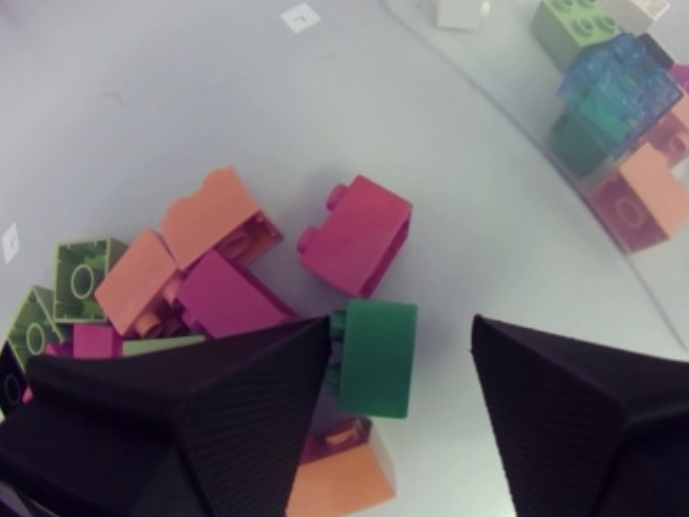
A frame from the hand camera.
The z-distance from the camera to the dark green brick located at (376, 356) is 4.2in.
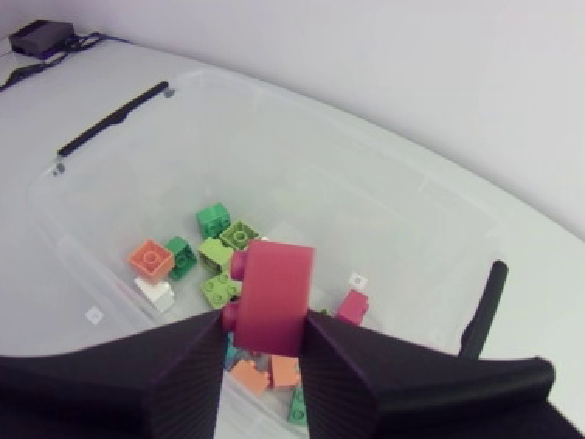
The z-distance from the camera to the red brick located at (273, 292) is 3.7in.
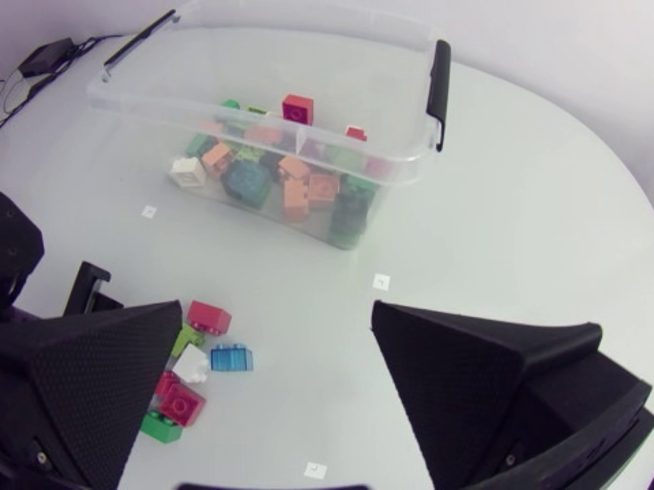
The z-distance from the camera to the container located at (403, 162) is 5.9in.
